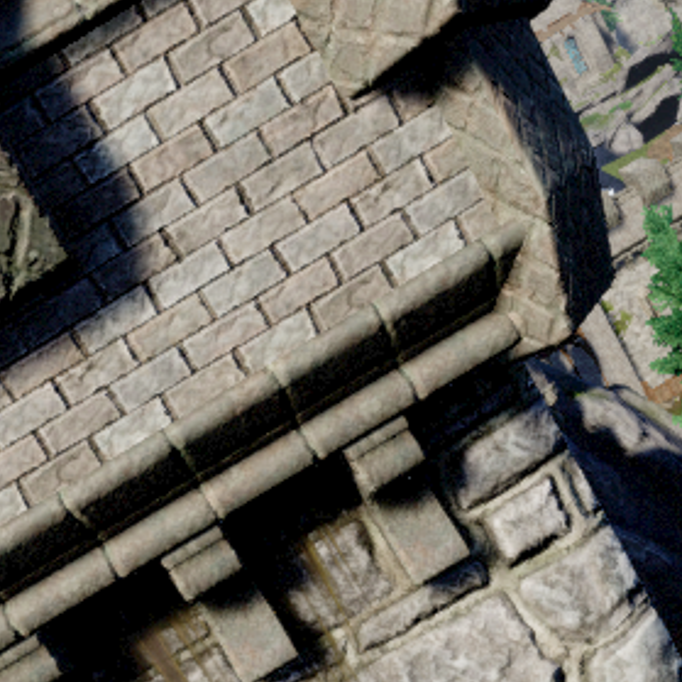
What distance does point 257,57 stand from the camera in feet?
11.5

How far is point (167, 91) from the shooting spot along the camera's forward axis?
3.43 meters

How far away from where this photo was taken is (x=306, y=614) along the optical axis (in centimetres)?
395

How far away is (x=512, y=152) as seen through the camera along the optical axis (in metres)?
3.60

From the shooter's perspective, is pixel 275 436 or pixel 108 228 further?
pixel 275 436

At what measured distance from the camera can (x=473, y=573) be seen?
4.14 m

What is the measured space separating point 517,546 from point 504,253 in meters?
1.56

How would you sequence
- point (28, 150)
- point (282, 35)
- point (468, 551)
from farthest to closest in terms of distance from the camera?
point (468, 551), point (282, 35), point (28, 150)

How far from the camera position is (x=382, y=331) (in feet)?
11.7

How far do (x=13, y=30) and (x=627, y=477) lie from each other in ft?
88.5

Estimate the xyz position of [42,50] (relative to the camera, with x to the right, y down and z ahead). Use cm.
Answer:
(-123, -117, 325)

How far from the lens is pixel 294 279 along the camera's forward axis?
3515 millimetres

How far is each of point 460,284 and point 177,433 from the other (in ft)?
4.60

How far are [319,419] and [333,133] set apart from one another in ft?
4.06

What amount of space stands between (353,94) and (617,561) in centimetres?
279

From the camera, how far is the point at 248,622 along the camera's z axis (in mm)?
3765

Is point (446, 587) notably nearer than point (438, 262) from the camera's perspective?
No

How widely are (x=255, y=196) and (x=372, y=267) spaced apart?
0.60 meters

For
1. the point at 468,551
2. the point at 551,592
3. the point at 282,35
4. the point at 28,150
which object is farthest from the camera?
the point at 551,592

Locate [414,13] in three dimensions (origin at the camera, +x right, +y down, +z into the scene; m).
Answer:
(0.24, -1.22, 3.35)

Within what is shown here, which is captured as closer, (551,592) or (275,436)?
(275,436)

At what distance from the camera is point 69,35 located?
3.28 m

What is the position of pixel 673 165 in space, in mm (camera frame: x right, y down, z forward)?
(16429, -8418, 45602)
